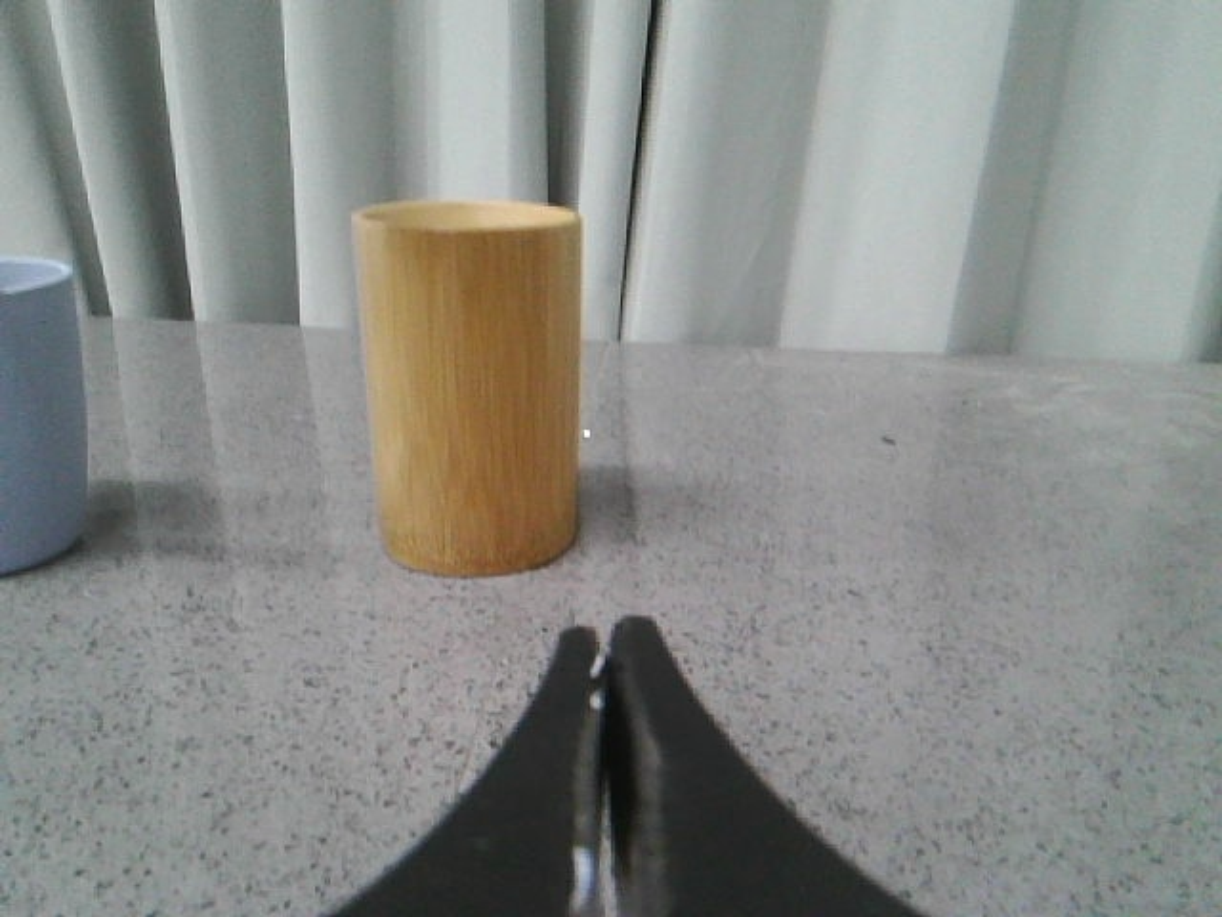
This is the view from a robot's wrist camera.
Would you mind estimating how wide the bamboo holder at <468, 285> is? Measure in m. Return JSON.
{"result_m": 0.076}
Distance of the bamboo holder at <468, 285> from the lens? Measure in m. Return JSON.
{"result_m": 0.309}
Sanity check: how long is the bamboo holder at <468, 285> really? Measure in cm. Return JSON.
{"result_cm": 14.5}
